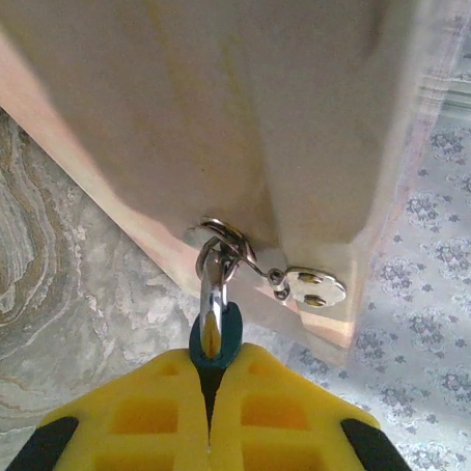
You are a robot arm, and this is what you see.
To be aimed dead at the tiny padlock at (215, 338), I should move in my camera view up.
The camera sees the tiny padlock at (215, 338) at a depth of 8cm.
